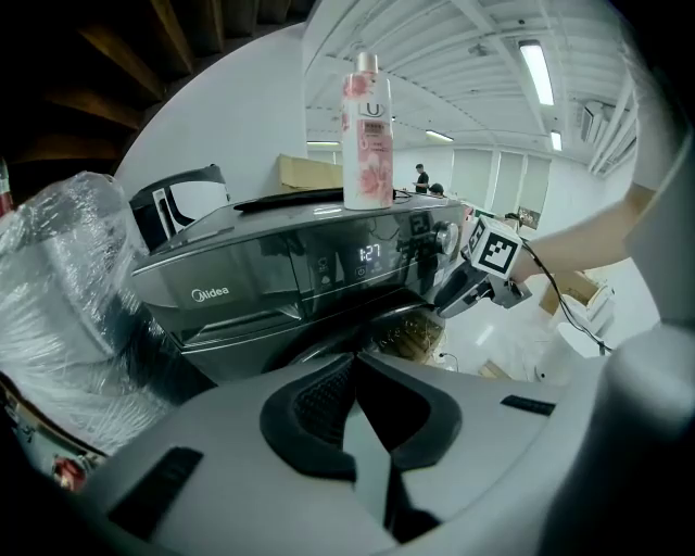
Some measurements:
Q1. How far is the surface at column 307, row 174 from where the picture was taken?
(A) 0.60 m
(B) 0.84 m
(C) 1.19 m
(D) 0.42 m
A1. (B)

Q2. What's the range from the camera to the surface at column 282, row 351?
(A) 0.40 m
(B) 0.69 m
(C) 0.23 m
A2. (C)

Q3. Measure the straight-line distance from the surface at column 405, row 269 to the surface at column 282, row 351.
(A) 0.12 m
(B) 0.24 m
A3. (B)

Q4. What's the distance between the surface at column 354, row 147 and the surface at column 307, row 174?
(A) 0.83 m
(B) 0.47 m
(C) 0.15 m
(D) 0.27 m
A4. (A)

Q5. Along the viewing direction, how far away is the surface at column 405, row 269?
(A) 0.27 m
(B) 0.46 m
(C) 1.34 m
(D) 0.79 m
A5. (A)

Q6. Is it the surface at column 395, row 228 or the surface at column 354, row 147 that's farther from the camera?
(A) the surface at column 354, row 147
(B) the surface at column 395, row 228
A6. (B)

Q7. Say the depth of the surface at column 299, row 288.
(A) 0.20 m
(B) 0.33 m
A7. (A)

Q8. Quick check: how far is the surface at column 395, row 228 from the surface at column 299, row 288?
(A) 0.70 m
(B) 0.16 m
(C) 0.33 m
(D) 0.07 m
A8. (B)

